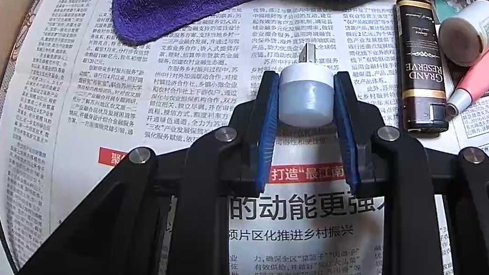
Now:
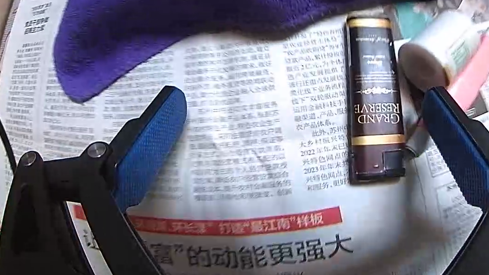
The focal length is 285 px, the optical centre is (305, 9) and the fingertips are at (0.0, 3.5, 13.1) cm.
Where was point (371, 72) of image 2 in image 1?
[419, 40]
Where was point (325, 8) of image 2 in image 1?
out of view
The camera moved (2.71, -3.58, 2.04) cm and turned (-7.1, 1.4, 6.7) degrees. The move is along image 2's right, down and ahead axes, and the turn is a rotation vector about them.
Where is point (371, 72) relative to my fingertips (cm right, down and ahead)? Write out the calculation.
Same point in image 1: (419, 40)
Lens distortion: small
With the camera's turn undone = (419, 40) rotated by (7.1, -1.4, -6.7) degrees = (411, -8)
Disparity in y = -8 - 72 = -80 px
Pixels from centre = -8 - 9 = -17 px
Depth = (focal length × move down - pixels from centre × move ahead) / disparity = (285 × (-3.58) - (-17) × 2.04) / (-80) = (-1020.3 - (-34.68)) / (-80) = -985.62 / (-80) = 12.3 cm
Right of the camera ≈ 3.0 cm
Down from the camera ≈ 2.9 cm
From the fingertips = (right, down, depth) - fingertips = (3.0, 2.9, 12.3) - (0.0, 3.5, 13.1) = (3.0, -0.6, -0.8) cm
Between the fingers? maybe
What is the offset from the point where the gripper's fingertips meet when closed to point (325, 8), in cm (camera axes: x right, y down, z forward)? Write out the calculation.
Same point in image 1: out of view, so can't triangulate
Estimated depth ≈ 13.7 cm
Right of the camera = (x - centre x) × depth / focal length = (325 - 305) × 13.7 / 285 = 1.0 cm
Down from the camera = (y - centre y) × depth / focal length = (8 - 9) × 13.7 / 285 = 0.0 cm
From the fingertips = (right, down, depth) - fingertips = (1.0, 0.0, 13.7) - (0.0, 3.5, 13.1) = (1.0, -3.5, 0.6) cm
Between the fingers? no
